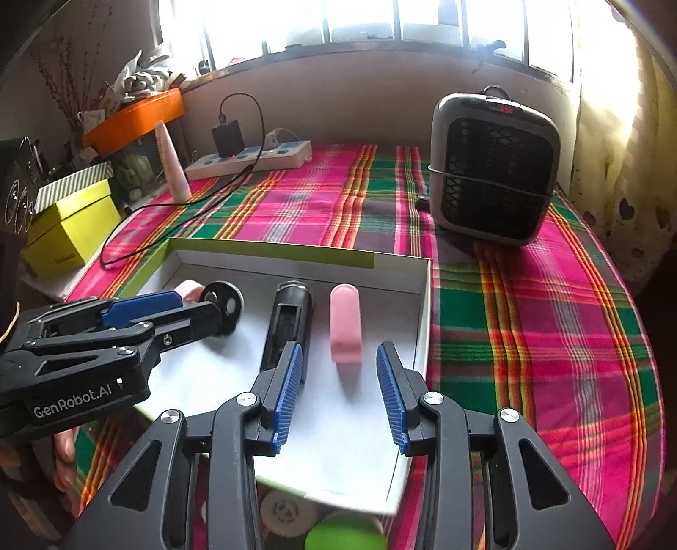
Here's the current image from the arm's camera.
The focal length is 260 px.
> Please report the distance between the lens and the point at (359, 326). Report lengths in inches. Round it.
The depth is 6 in.
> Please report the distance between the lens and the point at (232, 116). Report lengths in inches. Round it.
The depth is 19 in.
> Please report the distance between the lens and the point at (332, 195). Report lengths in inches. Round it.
The depth is 12 in.
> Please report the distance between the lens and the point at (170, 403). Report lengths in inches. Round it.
The depth is 6 in.
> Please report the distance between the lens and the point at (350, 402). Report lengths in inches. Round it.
The depth is 5 in.
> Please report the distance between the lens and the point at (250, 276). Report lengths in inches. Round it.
The depth is 8 in.
